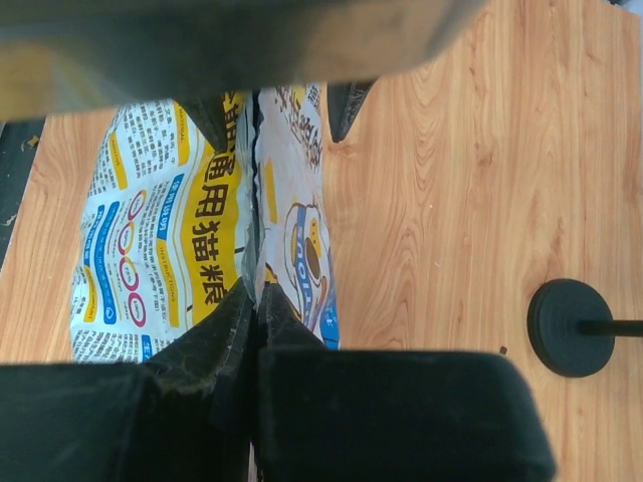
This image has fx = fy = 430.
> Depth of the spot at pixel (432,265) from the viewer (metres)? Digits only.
0.477
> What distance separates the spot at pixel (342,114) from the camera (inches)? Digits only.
6.1
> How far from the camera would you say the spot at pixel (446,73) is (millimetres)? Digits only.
528
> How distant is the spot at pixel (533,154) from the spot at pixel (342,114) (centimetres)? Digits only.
47.5
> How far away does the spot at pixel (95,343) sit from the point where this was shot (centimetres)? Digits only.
22.9
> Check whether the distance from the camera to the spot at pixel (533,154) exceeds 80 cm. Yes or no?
No
